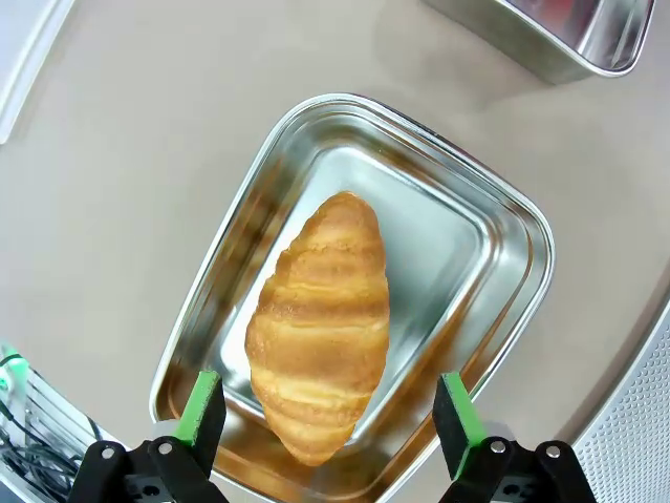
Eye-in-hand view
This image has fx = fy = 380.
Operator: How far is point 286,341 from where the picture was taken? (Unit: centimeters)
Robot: approximately 15.9 centimeters
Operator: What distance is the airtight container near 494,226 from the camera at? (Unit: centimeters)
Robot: approximately 17.8 centimeters
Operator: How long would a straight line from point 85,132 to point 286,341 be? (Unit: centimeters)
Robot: approximately 18.0 centimeters
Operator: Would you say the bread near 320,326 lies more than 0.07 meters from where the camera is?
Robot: yes
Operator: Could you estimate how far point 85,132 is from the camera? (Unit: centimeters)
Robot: approximately 19.3 centimeters
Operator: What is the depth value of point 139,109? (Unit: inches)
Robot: approximately 7.4 inches
